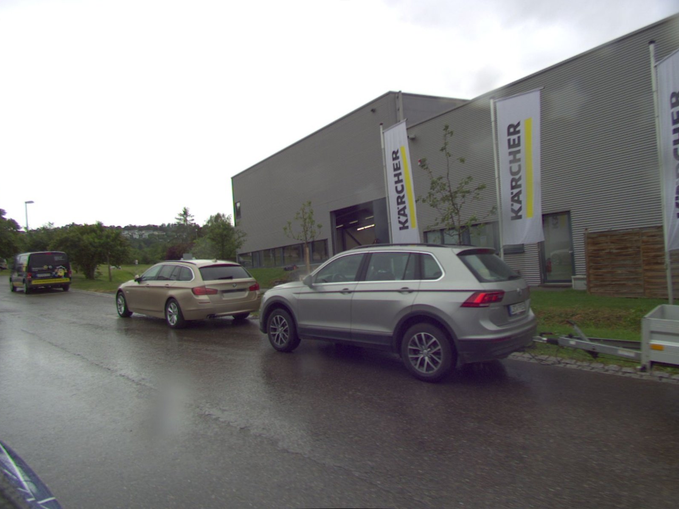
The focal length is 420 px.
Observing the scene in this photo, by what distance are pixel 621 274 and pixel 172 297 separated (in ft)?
37.6

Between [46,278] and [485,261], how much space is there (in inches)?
826

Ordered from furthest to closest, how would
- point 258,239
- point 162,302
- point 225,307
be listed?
point 258,239 → point 162,302 → point 225,307

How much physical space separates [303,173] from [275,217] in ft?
15.8

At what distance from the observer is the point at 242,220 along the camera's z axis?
36386mm

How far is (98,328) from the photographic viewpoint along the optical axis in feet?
31.2

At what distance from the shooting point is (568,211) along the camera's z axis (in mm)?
14718

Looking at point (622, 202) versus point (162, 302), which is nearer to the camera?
point (162, 302)

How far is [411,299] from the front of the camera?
509 cm

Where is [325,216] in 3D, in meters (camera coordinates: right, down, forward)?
(-0.87, -2.33, 26.39)

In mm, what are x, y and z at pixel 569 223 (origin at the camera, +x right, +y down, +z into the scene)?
(8985, -1171, 16352)

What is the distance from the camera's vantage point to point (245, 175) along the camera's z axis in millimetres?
35612

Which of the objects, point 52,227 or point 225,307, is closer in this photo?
point 225,307

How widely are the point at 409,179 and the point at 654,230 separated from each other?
6.68 m

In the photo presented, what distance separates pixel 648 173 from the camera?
41.5 ft

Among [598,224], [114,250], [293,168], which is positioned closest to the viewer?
[598,224]

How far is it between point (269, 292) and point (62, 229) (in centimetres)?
3072

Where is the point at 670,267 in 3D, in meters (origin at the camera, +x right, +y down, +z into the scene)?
(7.16, 0.26, 9.03)

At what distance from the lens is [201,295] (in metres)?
8.86

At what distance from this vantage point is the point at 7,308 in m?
14.1

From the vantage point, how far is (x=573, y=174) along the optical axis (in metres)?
14.4

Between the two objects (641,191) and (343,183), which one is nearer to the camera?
(641,191)

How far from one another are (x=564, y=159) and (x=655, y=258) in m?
5.22
